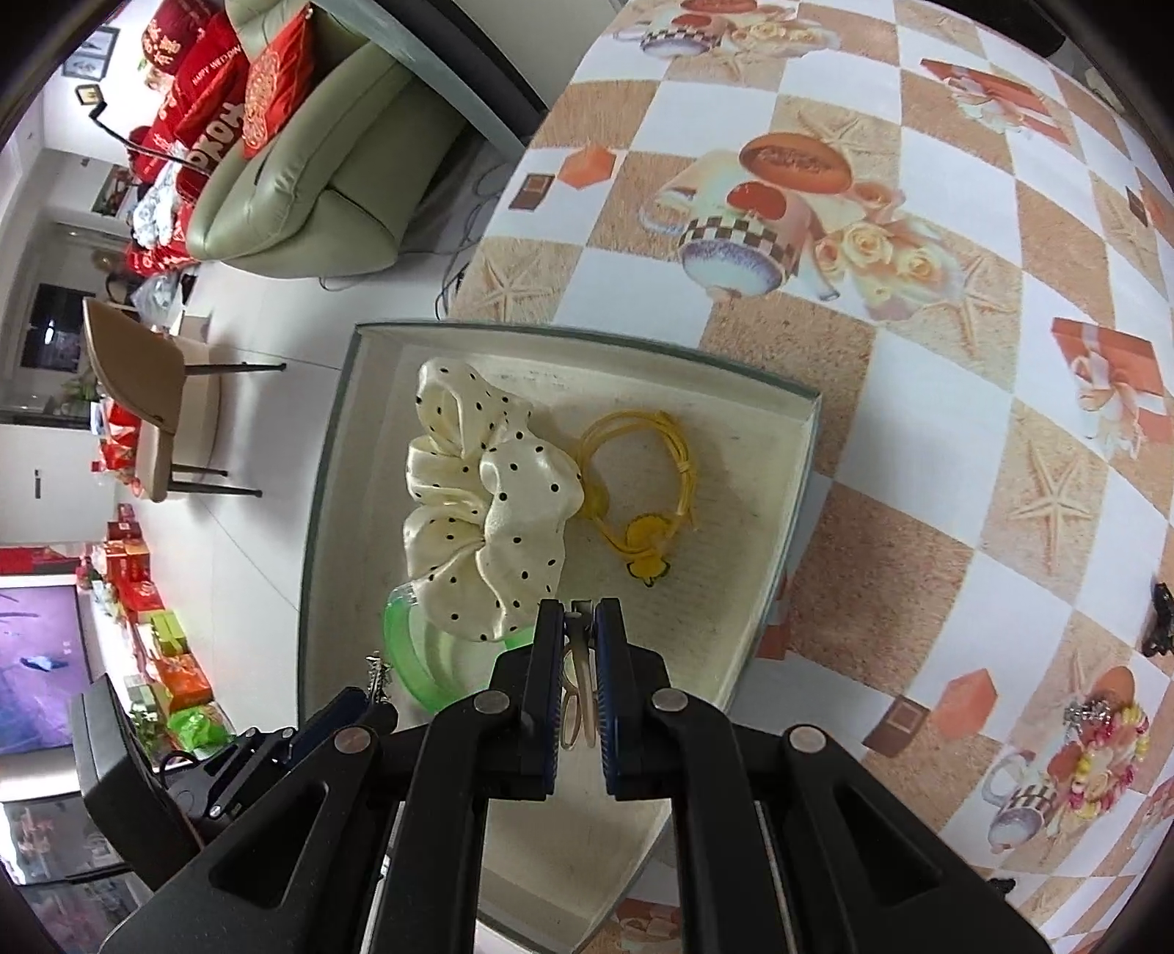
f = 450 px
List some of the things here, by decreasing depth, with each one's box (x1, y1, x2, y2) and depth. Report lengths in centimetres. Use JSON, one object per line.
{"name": "green bracelet", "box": [383, 597, 534, 714], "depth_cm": 19.5}
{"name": "white tray", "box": [299, 322, 820, 952], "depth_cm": 18.1}
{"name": "yellow hair tie", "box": [575, 410, 696, 587], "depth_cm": 16.2}

